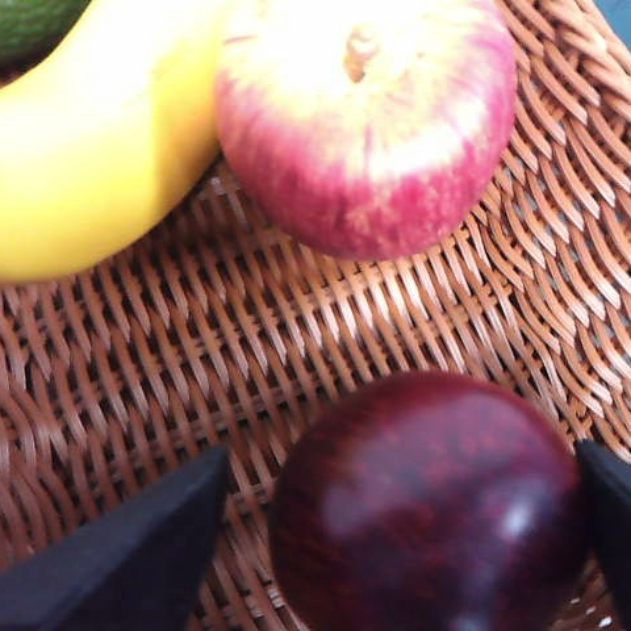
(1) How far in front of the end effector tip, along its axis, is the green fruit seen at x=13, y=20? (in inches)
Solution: Roughly 2.3 inches.
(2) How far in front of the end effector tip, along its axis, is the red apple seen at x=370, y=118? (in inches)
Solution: Roughly 0.7 inches.
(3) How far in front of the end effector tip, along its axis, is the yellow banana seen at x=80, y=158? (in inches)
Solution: Roughly 0.7 inches.
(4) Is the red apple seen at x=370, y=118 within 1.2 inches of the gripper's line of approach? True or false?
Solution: false
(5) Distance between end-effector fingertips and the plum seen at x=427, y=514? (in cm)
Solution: Roughly 2.3 centimetres.
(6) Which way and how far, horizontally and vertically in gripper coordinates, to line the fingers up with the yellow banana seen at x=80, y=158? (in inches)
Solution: Shift 2.6 inches to the left and 2.3 inches up.
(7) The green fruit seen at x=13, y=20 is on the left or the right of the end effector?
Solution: The answer is left.
